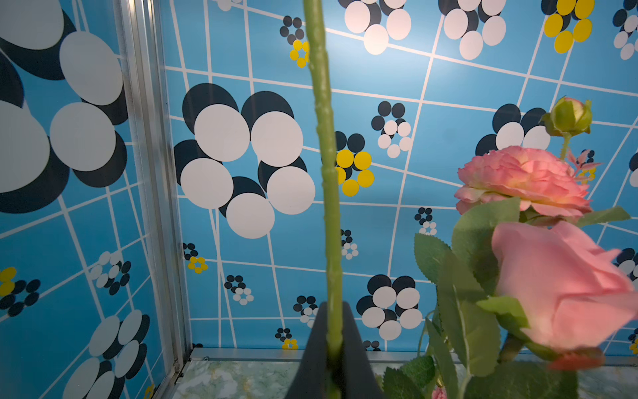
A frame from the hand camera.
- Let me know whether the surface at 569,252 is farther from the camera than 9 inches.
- No.
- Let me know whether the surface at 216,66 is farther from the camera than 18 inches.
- No.
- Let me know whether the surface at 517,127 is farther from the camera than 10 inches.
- Yes.
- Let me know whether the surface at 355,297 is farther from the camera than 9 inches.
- Yes.
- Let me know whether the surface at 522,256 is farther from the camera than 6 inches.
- No.
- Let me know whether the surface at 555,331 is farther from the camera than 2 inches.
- Yes.
